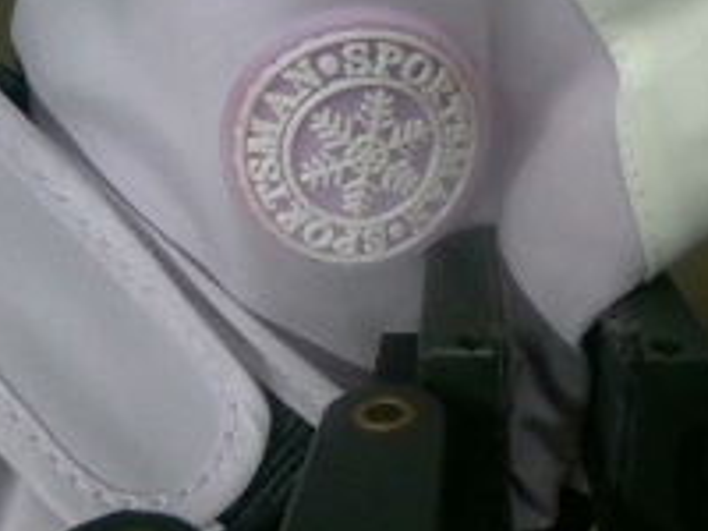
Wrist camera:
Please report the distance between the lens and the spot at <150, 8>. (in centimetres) around 8.4cm
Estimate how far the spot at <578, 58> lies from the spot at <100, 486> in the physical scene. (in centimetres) around 6.8cm
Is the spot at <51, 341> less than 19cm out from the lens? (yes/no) yes
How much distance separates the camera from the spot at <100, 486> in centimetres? around 8.2cm
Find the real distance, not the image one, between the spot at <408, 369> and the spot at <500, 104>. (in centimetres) around 3.2cm
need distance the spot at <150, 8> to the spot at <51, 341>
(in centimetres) around 3.6cm
